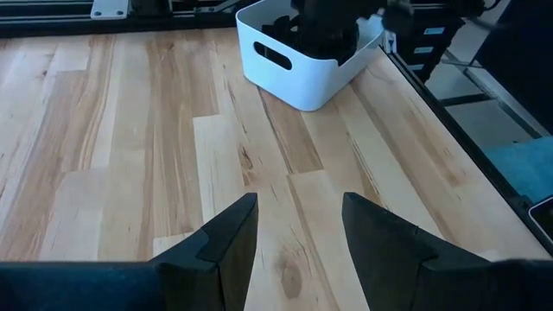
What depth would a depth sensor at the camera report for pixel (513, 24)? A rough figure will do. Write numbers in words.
one thousand eight hundred forty-nine millimetres
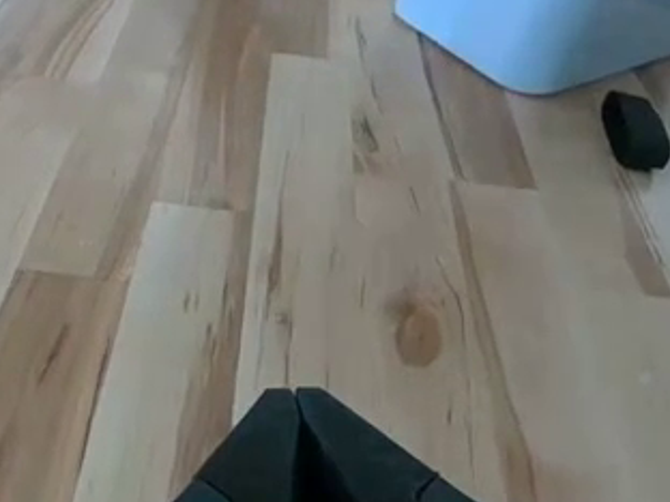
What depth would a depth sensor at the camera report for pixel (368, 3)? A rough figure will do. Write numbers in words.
four hundred seventy-four millimetres
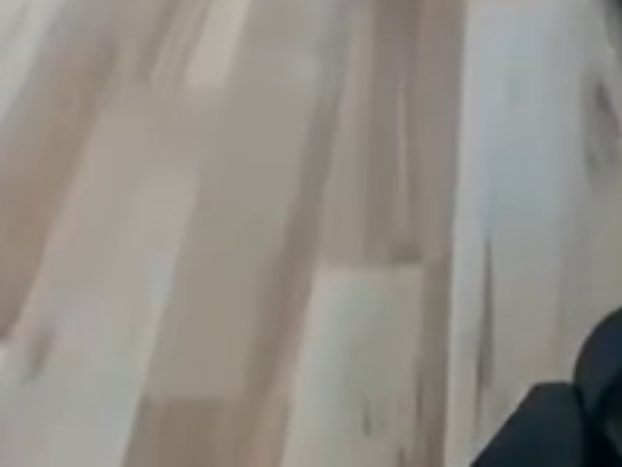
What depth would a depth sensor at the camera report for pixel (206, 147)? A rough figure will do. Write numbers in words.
three hundred sixty-seven millimetres
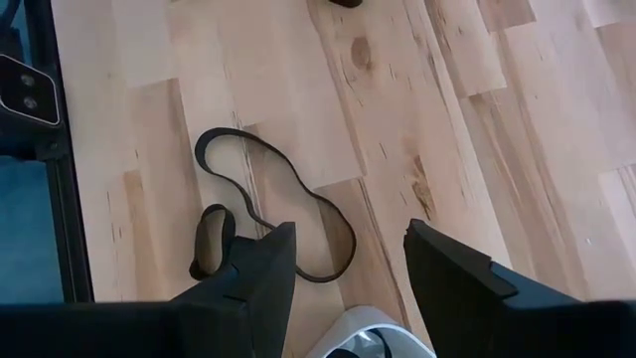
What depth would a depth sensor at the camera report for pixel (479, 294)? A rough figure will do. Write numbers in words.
sixty-three millimetres
